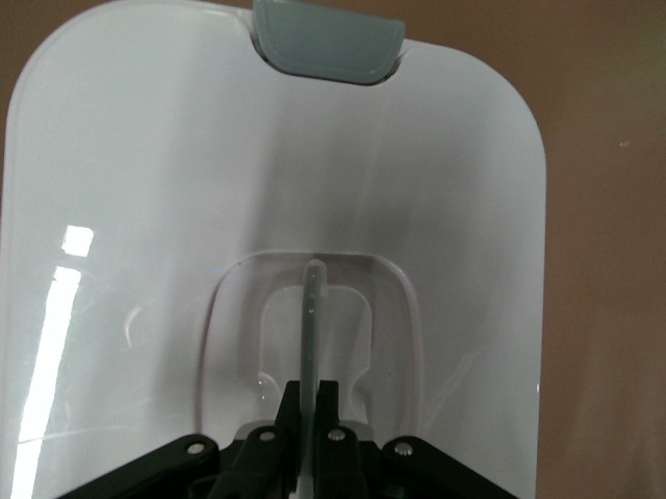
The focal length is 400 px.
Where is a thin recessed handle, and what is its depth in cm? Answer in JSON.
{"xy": [344, 324], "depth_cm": 20.0}
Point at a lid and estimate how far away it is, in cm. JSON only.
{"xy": [157, 208], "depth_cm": 17.8}
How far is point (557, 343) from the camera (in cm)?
39.7
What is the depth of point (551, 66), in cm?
37.8
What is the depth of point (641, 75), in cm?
40.5
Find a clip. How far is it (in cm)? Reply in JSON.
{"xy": [328, 43], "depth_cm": 17.6}
